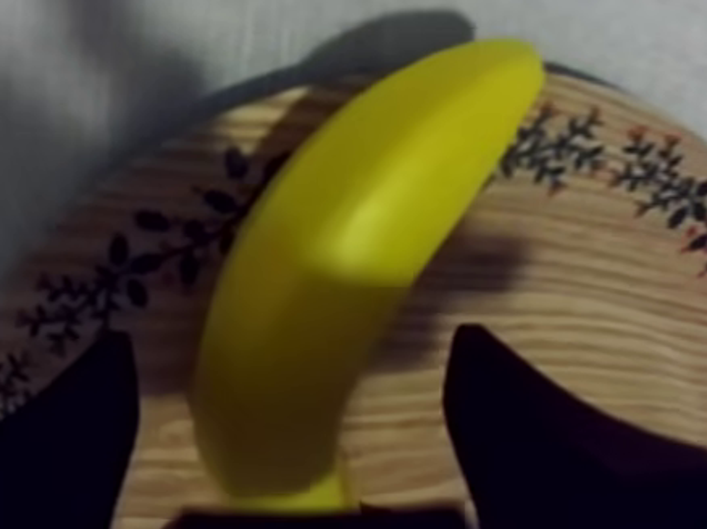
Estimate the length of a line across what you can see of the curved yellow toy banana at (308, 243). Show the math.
True size ≈ 3.6 cm
Edge pixels: (247, 217), (408, 288)
Size in pixels = sqrt((408 - 247)^2 + (288 - 217)^2) = 176 px
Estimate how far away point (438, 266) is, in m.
0.16
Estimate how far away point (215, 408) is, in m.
0.13
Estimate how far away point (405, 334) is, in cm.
17.0
